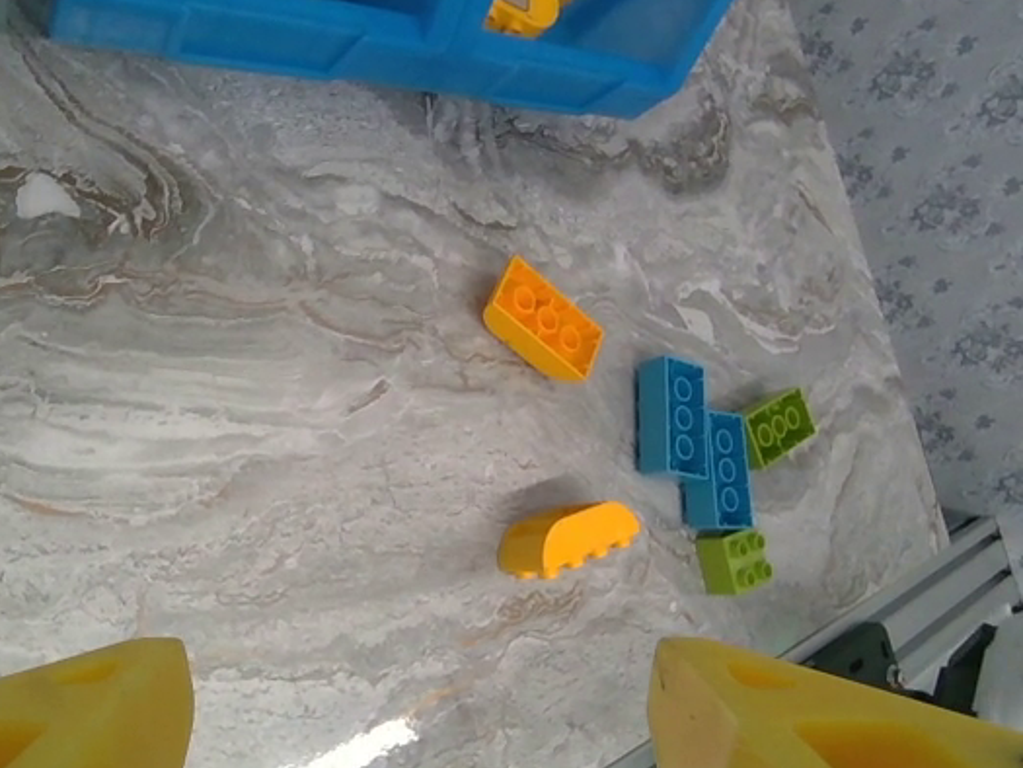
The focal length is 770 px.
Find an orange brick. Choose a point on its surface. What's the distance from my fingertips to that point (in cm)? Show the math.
Where the fingertips would meet: at (419, 680), depth ≈ 9.3 cm
Orange brick: at (544, 316), depth ≈ 37.6 cm
Forward = object depth - fingertip depth = 37.6 - 9.3 = 28.3 cm
Right of the fingertips ≈ 6.5 cm
Down from the fingertips ≈ -7.2 cm
Total distance = √(forward² + right² + down²) = √(28.3² + 6.5² + (-7.2)²) = 29.9 cm
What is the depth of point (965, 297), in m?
0.612
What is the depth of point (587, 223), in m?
0.431
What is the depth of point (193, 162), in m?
0.313
